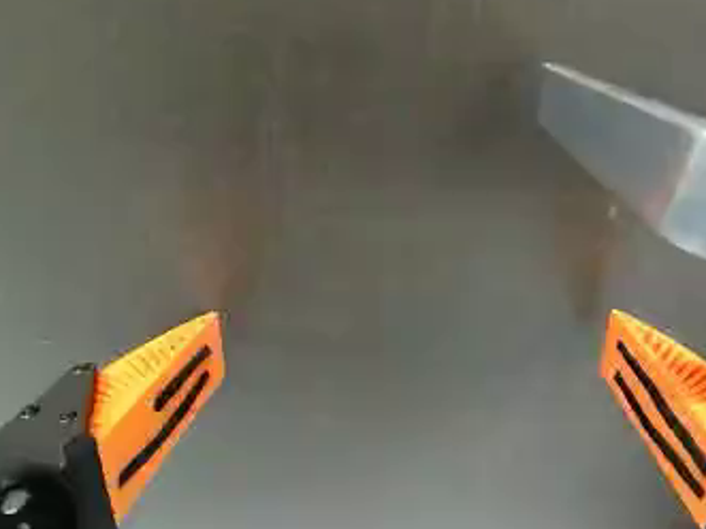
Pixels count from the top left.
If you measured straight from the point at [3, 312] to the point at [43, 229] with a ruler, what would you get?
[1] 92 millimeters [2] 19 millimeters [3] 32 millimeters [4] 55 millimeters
3
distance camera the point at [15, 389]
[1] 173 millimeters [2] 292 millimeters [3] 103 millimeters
1
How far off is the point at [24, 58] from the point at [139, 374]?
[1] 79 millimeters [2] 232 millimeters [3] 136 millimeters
1
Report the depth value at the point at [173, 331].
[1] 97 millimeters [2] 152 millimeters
2
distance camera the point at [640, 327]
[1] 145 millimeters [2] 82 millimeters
1
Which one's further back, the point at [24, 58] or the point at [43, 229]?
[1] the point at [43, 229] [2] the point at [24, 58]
1
